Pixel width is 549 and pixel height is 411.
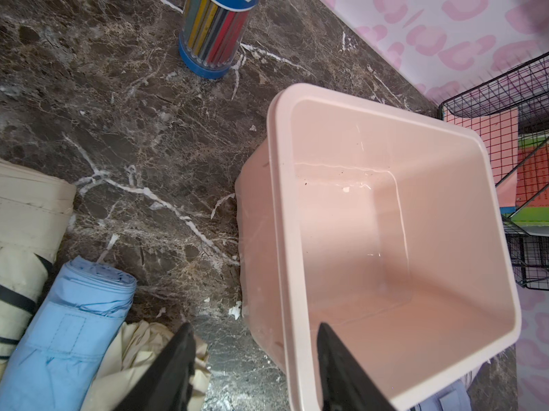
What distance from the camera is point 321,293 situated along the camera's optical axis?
0.32 meters

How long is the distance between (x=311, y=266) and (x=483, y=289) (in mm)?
204

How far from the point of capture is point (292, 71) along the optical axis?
360 millimetres

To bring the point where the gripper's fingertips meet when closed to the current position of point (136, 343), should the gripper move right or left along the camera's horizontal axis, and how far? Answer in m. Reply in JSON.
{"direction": "left", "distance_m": 0.104}

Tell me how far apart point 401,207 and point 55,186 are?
423 mm

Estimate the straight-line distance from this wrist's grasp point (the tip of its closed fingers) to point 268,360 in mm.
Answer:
215

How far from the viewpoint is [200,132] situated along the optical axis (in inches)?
10.70

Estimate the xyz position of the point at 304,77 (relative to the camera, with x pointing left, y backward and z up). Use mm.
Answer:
(-45, -371, 191)

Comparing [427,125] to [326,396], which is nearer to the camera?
[326,396]

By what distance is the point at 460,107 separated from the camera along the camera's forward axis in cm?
56.5

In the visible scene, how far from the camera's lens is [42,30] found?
0.21m

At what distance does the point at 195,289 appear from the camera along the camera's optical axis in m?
0.24

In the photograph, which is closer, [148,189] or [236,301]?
[148,189]

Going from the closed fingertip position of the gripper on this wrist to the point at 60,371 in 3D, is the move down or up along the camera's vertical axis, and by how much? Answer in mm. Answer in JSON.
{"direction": "down", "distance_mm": 61}

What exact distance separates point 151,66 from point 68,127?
10.9 centimetres

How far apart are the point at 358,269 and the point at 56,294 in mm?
350

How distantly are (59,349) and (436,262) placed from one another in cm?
42.2

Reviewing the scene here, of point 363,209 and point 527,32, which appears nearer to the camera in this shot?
point 363,209

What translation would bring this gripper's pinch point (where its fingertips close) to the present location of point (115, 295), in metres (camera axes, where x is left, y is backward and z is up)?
(0.119, -0.079, -0.017)

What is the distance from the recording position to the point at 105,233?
210mm

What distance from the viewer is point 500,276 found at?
288 mm

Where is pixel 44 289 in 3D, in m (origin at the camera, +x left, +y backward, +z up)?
(0.194, -0.178, -0.067)

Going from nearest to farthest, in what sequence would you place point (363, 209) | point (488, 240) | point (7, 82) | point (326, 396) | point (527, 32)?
point (326, 396) < point (7, 82) < point (488, 240) < point (363, 209) < point (527, 32)

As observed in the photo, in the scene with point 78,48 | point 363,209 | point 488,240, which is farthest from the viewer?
point 363,209

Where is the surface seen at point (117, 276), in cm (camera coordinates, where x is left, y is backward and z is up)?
(13.7, -18.9, -5.8)

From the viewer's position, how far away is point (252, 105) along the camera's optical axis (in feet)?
1.03

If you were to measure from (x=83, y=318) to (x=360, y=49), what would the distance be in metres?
0.56
